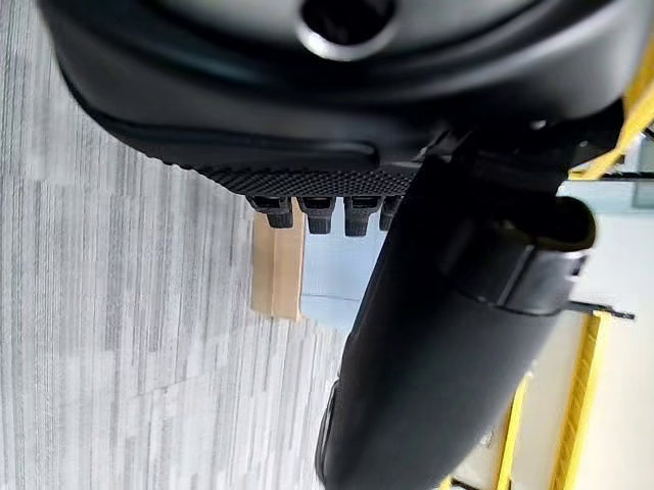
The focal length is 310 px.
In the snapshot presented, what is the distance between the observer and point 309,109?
0.171 feet

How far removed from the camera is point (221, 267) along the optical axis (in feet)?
3.068

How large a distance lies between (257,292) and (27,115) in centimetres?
66.7

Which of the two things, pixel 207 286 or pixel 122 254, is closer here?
pixel 122 254

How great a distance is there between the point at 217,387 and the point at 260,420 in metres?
0.364

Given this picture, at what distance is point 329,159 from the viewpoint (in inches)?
2.47

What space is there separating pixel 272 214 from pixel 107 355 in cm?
75.1

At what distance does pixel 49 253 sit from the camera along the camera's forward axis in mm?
562

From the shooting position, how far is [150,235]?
722 mm

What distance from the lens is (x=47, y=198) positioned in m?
0.545

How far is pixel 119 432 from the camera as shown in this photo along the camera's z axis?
72.9 cm

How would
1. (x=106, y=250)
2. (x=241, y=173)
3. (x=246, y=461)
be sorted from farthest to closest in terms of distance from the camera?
(x=246, y=461) > (x=106, y=250) > (x=241, y=173)

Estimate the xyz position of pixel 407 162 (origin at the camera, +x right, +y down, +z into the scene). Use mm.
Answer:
(13, -19, 61)

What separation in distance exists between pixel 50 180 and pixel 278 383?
1.091 meters

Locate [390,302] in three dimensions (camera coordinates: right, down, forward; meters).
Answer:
(0.010, 0.009, 0.064)

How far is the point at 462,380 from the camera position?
0.209 ft

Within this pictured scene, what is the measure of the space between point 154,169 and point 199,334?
1.539 ft

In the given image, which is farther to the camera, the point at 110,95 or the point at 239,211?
the point at 239,211

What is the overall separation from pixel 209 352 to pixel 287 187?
988 millimetres

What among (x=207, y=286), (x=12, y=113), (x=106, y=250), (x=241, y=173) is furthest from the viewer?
(x=207, y=286)

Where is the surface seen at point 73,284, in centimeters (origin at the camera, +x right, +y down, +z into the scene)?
(-53.1, 5.1, 60.3)

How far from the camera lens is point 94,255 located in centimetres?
62.7

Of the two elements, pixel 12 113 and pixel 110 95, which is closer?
pixel 110 95
